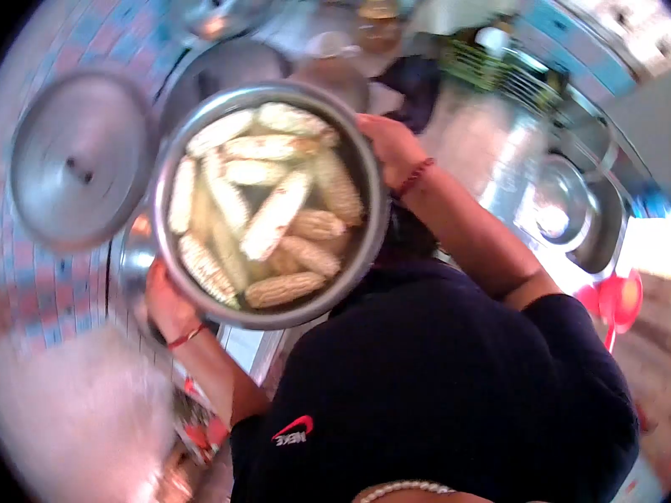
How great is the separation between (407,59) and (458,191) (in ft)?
1.689

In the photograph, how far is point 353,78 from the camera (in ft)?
1.692

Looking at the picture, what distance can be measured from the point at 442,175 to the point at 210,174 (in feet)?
1.102

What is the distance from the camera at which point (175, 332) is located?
1.011 ft

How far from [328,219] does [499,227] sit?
228 mm

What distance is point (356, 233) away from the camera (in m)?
0.389

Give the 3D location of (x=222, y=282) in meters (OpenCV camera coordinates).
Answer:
(-0.175, 0.047, 0.372)

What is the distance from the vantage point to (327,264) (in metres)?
0.379

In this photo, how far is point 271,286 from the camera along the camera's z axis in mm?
373

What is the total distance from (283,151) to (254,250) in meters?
0.151

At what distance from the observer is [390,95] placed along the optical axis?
1.755 feet

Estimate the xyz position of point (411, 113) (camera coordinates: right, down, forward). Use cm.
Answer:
(17.6, -33.1, 53.9)

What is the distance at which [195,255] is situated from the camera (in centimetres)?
37.0

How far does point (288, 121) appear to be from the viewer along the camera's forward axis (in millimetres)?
356

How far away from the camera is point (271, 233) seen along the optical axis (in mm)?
356

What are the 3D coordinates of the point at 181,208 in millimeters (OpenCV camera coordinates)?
(-253, -69, 366)
